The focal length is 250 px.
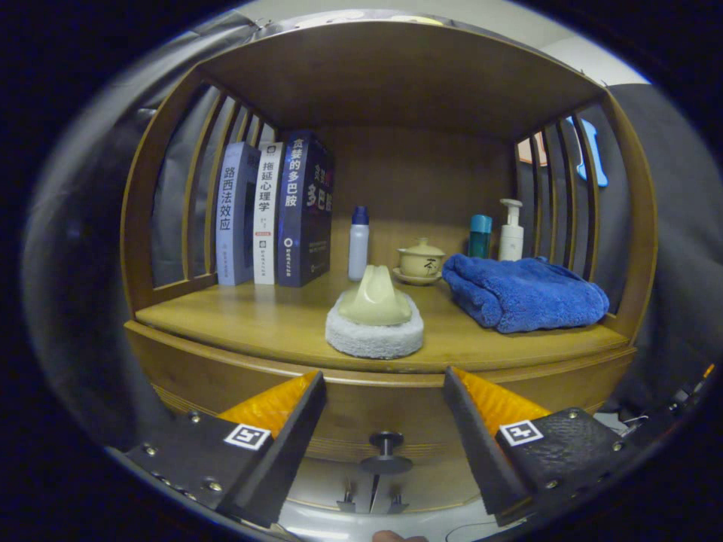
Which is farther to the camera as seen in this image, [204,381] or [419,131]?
[419,131]

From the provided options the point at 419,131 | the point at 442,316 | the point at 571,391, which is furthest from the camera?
the point at 419,131

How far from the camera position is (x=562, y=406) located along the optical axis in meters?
0.13

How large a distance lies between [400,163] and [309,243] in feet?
0.89

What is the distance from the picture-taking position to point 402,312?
0.18 m

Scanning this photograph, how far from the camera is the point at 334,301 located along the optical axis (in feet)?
0.95

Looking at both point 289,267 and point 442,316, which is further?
point 289,267

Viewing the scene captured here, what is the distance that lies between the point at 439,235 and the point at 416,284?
159 mm

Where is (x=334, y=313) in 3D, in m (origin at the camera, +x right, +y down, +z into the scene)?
(-0.021, 0.037, 0.186)

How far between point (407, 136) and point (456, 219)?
23.2cm

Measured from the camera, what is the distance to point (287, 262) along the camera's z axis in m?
0.34

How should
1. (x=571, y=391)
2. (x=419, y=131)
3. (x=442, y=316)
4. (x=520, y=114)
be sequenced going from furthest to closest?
(x=419, y=131)
(x=520, y=114)
(x=442, y=316)
(x=571, y=391)

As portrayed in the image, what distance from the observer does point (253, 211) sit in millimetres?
361

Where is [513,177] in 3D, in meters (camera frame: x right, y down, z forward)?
(0.319, -0.239, 0.423)

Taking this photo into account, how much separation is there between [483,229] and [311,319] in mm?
324

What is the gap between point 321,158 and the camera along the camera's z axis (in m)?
0.38

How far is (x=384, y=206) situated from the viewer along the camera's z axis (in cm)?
48.0

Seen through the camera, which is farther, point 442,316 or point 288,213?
point 288,213

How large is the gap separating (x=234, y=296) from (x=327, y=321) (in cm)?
17.4

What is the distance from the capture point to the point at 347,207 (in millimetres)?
487

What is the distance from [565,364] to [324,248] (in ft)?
1.41

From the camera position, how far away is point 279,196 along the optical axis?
0.34m

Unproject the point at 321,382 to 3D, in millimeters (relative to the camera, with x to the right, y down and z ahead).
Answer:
(-26, 75, 132)
